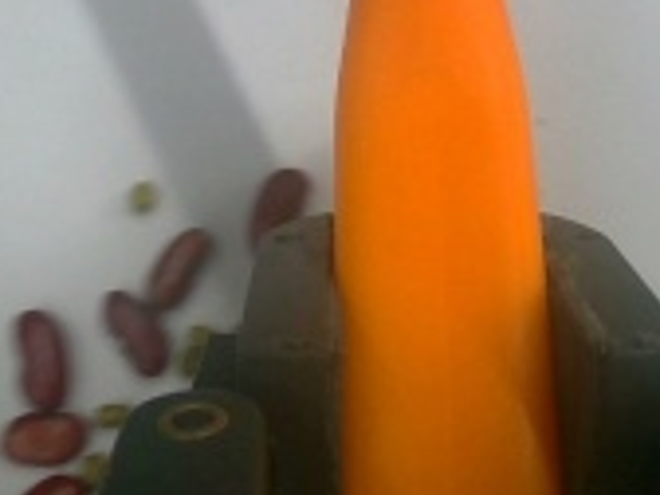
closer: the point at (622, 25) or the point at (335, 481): the point at (335, 481)
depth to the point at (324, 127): 160 millimetres
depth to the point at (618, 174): 171 millimetres
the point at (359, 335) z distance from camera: 82 millimetres
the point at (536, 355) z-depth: 82 millimetres
